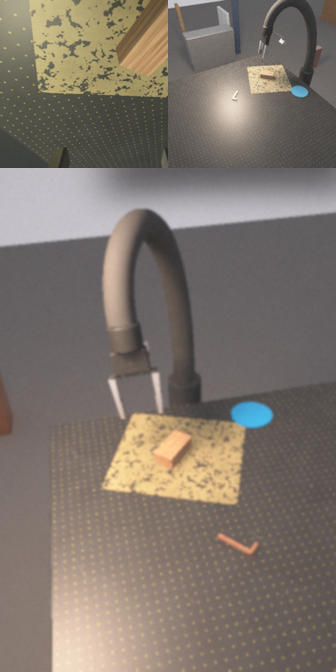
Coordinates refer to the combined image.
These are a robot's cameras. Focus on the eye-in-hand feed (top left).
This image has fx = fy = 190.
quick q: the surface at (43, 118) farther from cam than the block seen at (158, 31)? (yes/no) Yes
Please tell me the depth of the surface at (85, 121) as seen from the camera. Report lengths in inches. 13.6 inches
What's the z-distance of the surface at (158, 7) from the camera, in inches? 6.6 inches
